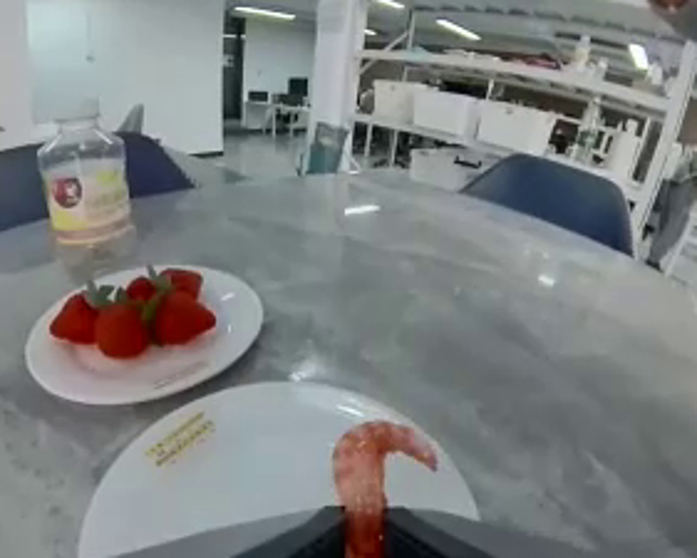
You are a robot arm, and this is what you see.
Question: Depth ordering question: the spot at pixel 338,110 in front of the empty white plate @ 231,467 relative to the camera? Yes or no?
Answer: No.

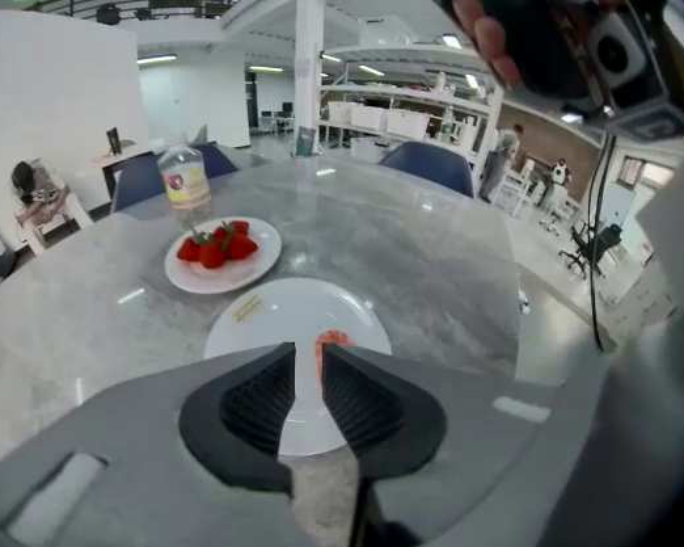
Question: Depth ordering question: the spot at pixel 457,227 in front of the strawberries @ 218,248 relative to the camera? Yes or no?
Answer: No.

